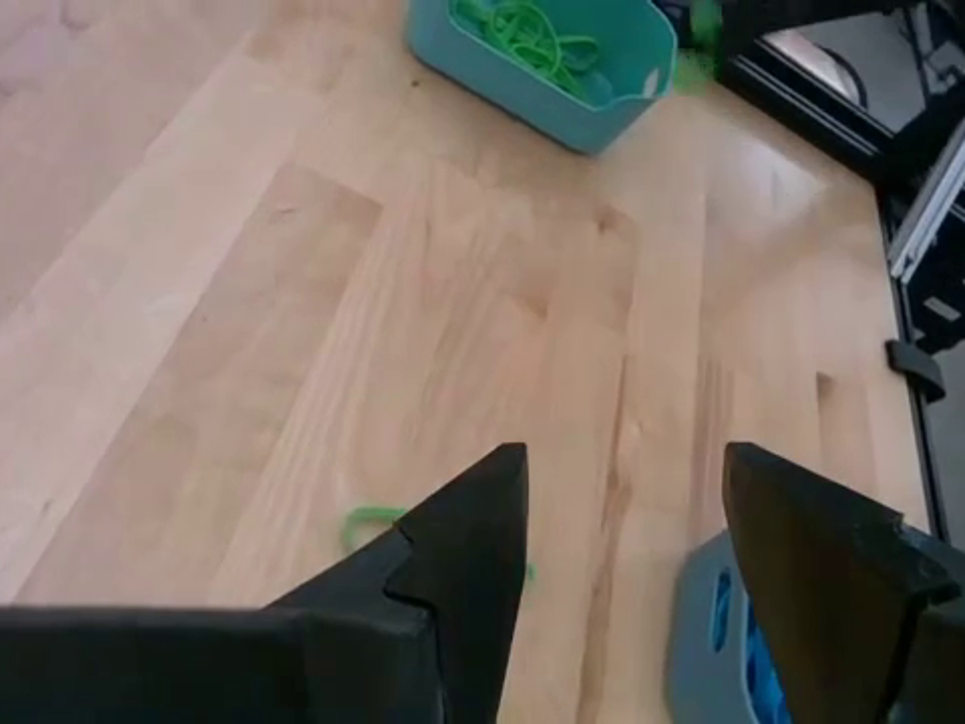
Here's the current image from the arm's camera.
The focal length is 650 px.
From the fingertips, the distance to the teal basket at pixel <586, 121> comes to 30.7 centimeters.
